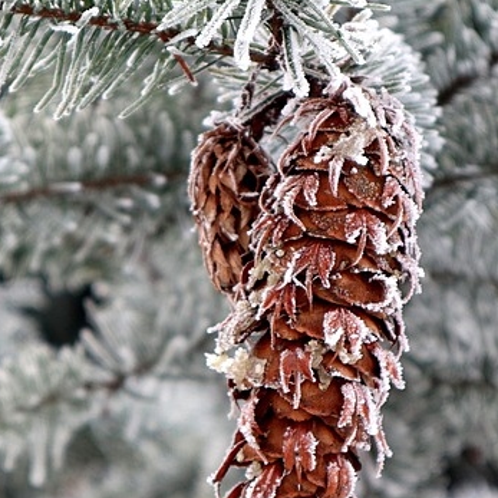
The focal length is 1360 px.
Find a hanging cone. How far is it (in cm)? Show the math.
Pixel: (227, 198)
Edges: (223, 290), (228, 124)
Span in pixels = √((228 − 223)² + (290 − 124)²) = 166 px
True span ≈ 3.0 cm
Distance from the camera = focal length × true span ÷ span in pixels = 1360 × 3.0 ÷ 166 = 24.6 cm
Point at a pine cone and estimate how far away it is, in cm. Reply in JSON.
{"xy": [320, 329], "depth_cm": 22.5}
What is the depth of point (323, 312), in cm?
22.6
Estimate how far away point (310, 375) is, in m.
0.223
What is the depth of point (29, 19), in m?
0.245
